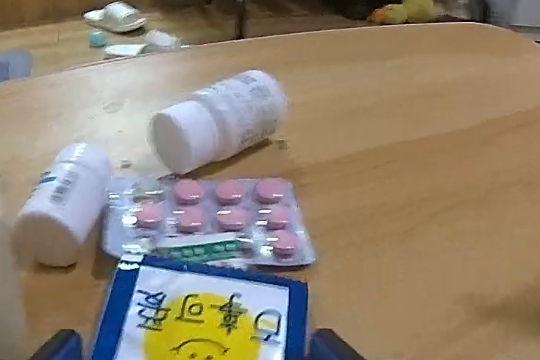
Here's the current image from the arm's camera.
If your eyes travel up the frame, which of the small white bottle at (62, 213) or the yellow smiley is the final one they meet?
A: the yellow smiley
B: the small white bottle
B
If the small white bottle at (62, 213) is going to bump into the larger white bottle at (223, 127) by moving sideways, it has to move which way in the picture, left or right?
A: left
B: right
B
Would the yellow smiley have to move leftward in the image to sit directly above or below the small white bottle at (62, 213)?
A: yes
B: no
A
